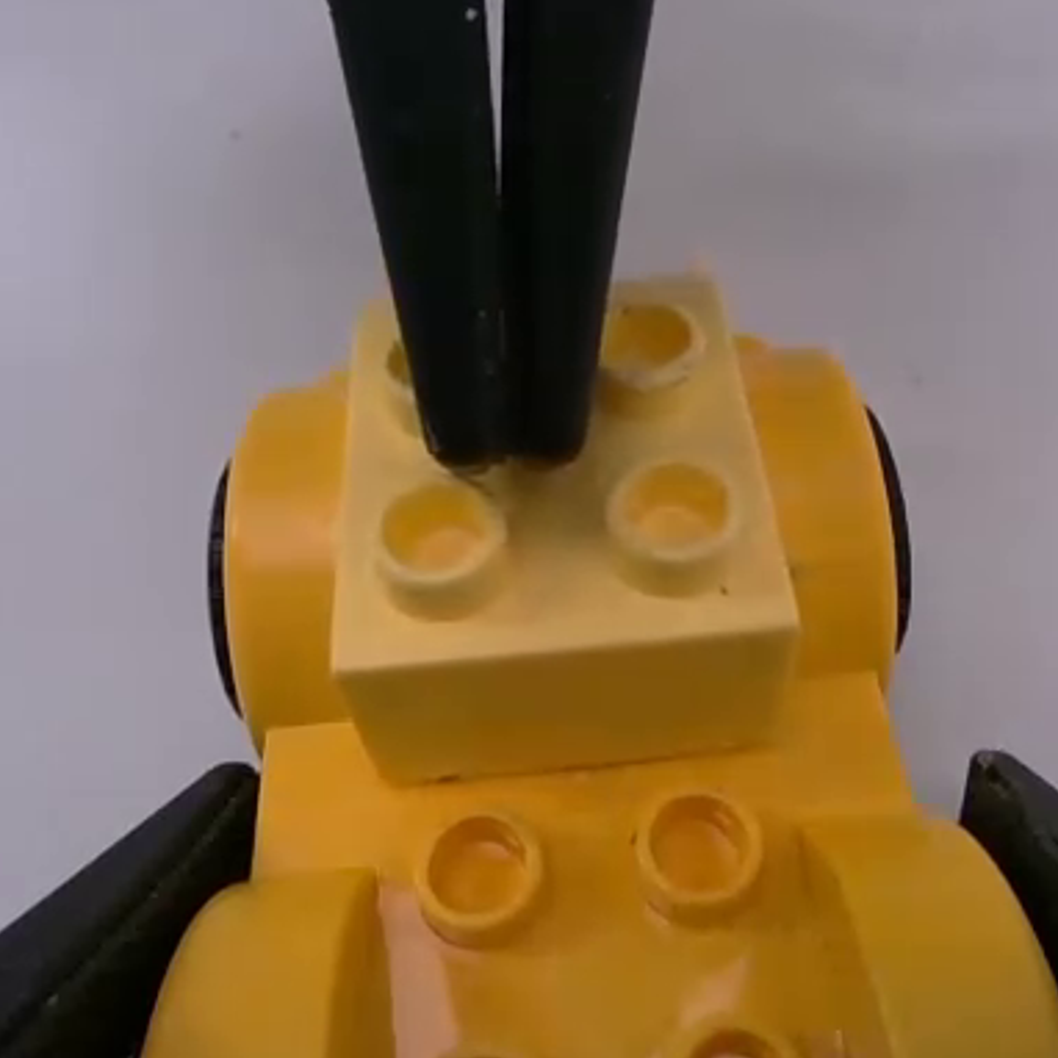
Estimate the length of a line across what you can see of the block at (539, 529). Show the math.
Physical size: about 3.0 cm
Edge pixels: (339, 549), (771, 508)
Size in pixels = sqrt((771 - 339)^2 + (549 - 508)^2) = 434 px
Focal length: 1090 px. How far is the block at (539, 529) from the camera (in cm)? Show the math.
Depth = focal length * physical size / size in pixels = 1090 * 3.0 / 434 = 7.5 cm
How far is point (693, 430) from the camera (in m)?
0.079
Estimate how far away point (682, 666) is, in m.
0.072
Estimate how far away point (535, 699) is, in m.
0.073
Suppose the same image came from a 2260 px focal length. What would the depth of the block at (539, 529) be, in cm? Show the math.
Depth = focal length * physical size / size in pixels = 2260 * 3.0 / 434 = 15.6 cm
